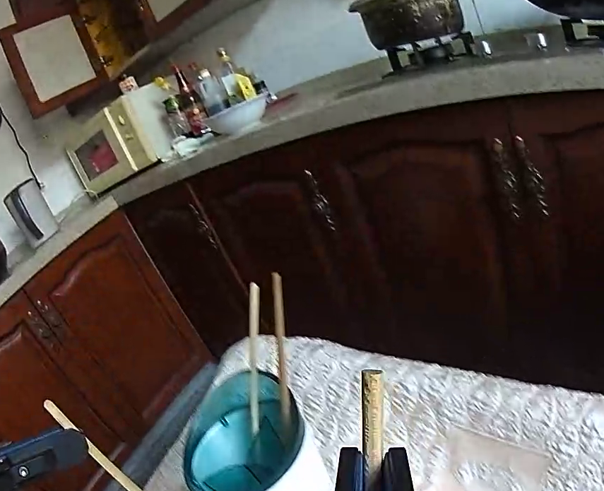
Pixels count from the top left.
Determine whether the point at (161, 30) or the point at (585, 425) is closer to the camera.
The closer one is the point at (585, 425).
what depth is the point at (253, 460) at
367 mm from the camera.
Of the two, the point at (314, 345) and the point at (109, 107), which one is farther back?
Probably the point at (109, 107).
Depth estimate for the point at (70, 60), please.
Depth: 1398 mm.
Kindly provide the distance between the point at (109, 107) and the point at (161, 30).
The distance is about 338 mm.
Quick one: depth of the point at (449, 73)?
About 652 mm.
